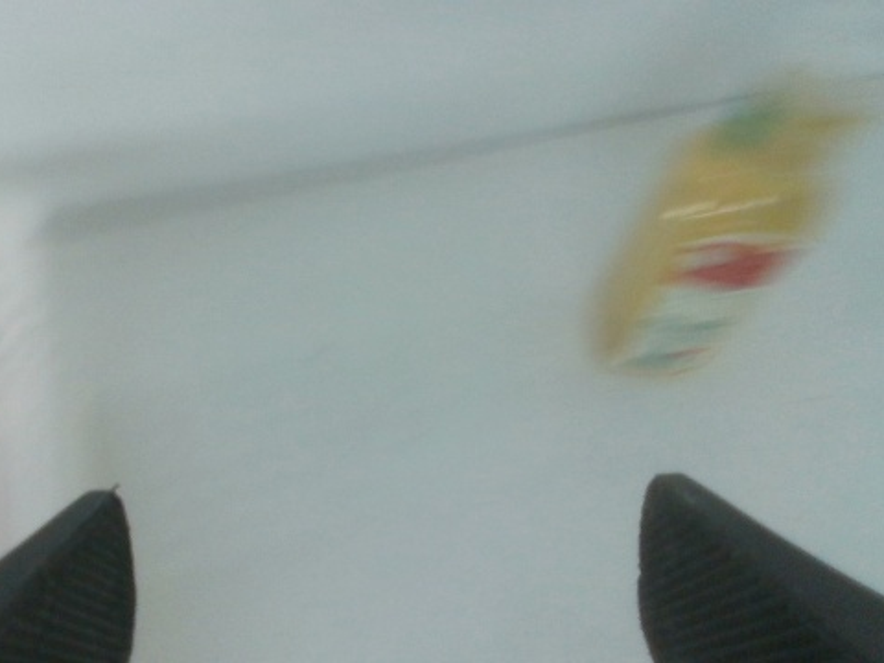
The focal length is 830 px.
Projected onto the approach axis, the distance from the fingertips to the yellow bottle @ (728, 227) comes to 24 cm.
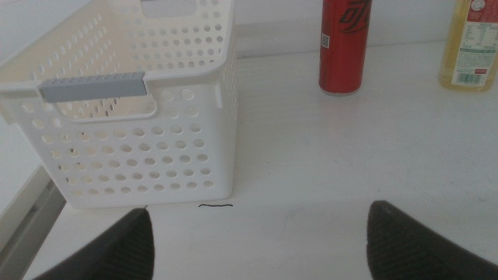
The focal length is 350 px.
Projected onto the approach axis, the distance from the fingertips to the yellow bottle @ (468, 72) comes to 32 cm.
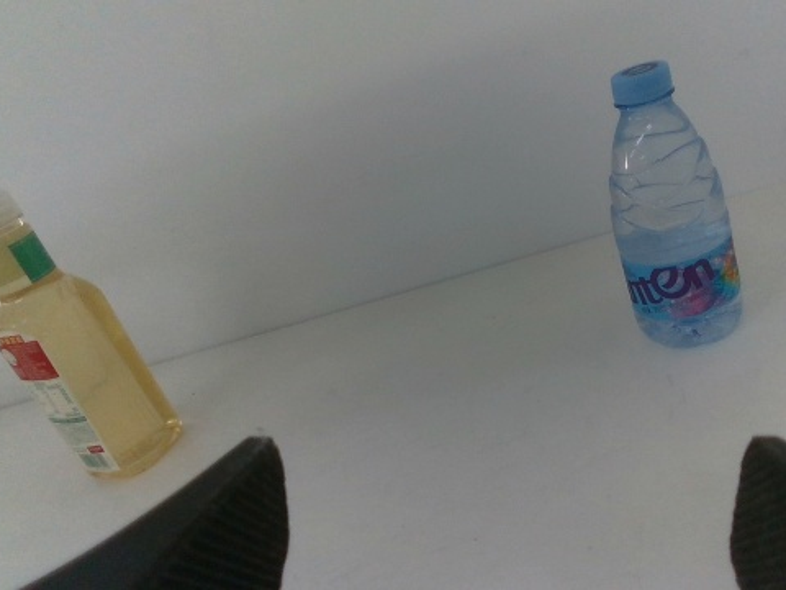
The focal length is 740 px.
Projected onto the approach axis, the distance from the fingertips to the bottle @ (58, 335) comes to 33 cm.
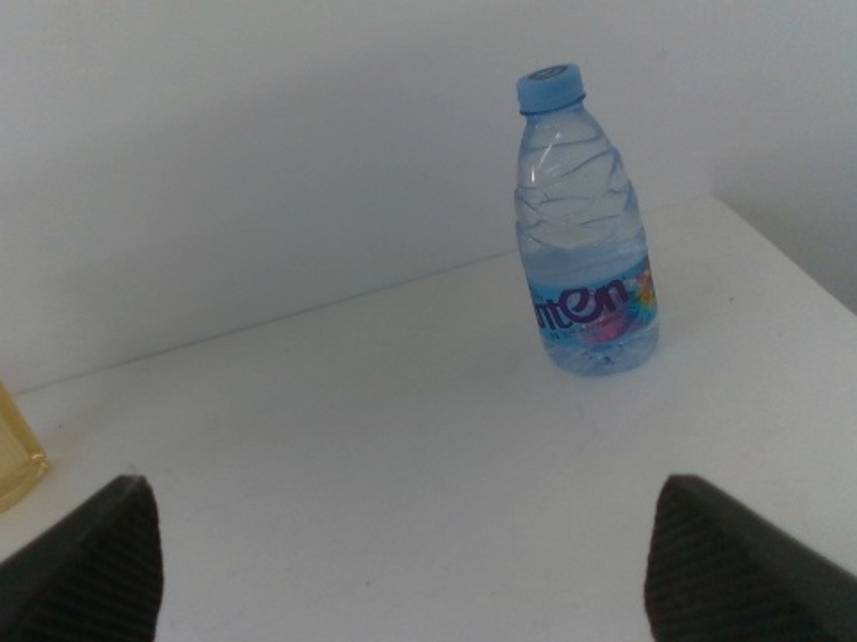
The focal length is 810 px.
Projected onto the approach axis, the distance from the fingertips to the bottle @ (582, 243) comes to 29 cm.
